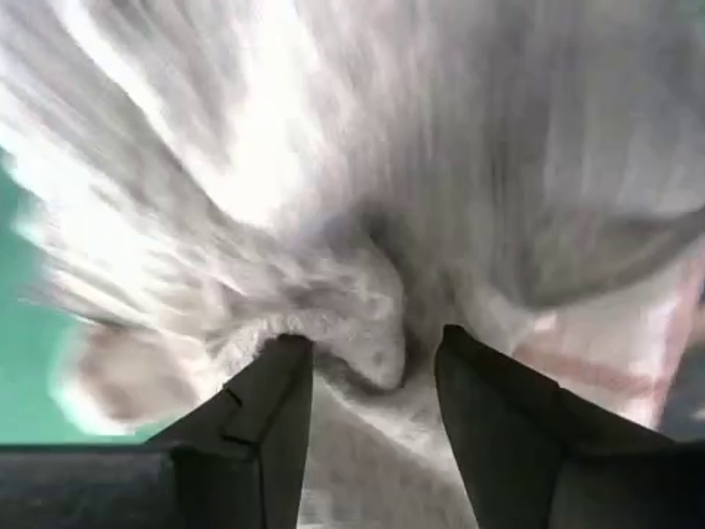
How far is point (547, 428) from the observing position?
6.3 centimetres

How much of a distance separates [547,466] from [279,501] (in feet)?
0.126

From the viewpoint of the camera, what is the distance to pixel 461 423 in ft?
0.294

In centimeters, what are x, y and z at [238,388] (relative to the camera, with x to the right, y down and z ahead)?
(-1.8, 1.9, 7.3)

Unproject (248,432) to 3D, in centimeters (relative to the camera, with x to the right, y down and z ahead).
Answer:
(-1.3, 2.2, 6.0)

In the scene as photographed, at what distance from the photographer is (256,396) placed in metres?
0.070

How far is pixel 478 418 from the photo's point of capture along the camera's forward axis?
0.270 ft

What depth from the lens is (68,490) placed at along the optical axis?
3.5 cm

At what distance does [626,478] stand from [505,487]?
1.12 inches

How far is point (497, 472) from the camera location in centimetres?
7.6

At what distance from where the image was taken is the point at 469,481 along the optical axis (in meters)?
0.088

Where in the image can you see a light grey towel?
[338,177]

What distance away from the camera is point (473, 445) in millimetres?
84
